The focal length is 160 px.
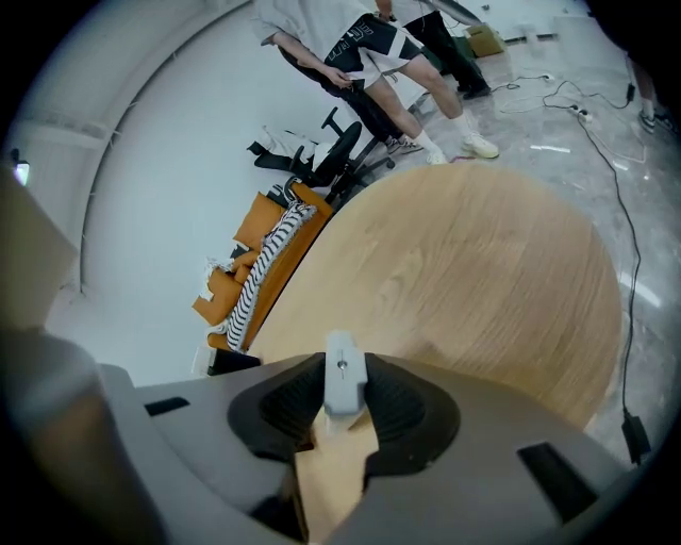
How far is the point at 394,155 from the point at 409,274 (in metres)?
1.606

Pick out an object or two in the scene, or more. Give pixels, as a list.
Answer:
- remote (344, 386)

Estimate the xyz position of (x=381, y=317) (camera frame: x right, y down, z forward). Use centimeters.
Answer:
(4.4, 4.9, 17.8)

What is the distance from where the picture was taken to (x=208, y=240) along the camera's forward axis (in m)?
1.402

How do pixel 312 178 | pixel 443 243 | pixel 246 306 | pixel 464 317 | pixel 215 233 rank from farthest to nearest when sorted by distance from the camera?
pixel 215 233, pixel 246 306, pixel 312 178, pixel 443 243, pixel 464 317

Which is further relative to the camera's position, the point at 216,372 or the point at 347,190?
the point at 347,190

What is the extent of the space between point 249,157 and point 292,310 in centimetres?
175.7

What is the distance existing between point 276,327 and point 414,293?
1.093ft

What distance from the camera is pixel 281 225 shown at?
128.5 cm

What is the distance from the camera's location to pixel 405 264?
0.184m

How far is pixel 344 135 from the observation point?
1046 mm

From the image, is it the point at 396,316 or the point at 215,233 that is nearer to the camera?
the point at 396,316

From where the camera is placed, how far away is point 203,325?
1.677 metres

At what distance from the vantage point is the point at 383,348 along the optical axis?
159 mm

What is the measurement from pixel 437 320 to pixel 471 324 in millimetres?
30

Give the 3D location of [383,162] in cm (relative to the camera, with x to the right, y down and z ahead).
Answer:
(34.7, -94.9, 118.3)

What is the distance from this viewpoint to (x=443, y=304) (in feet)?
0.440

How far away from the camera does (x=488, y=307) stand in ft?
0.340
